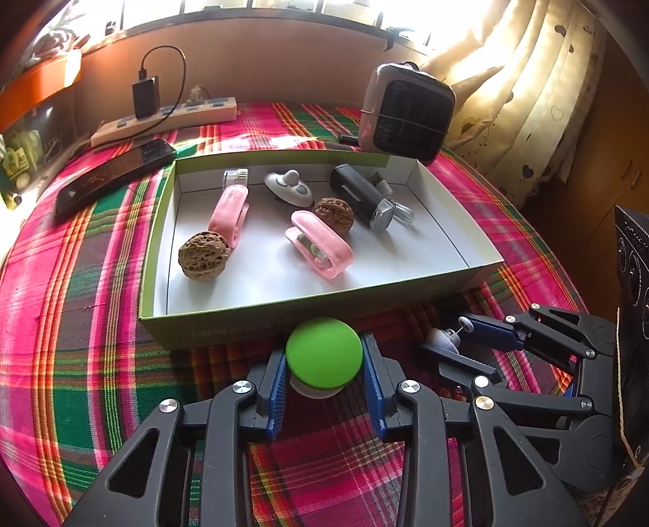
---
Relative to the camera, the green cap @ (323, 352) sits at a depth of 10.0 cm.
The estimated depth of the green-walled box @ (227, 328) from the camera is 10.8 cm.
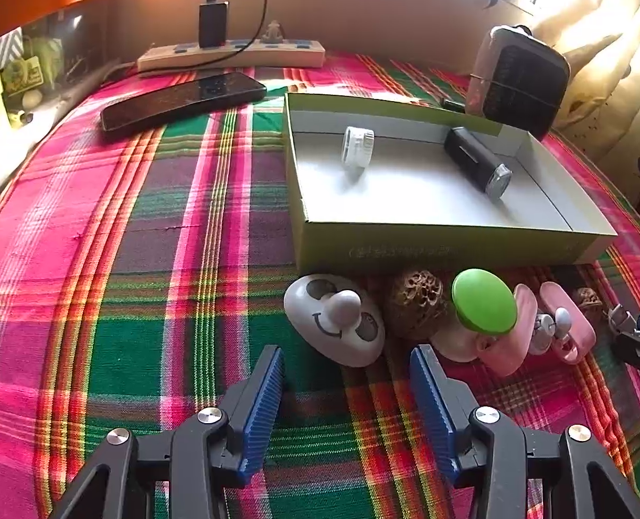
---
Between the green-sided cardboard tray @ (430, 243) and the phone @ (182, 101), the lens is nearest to the green-sided cardboard tray.
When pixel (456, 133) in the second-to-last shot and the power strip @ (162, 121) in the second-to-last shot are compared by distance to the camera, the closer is the power strip @ (162, 121) in the second-to-last shot.
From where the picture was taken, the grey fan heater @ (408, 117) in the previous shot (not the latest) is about 24.5 cm away.
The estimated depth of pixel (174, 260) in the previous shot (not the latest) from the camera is 14.4 cm.
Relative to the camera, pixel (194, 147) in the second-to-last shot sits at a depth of 24.5 cm.
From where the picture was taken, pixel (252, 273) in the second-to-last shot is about 15.3 cm away.
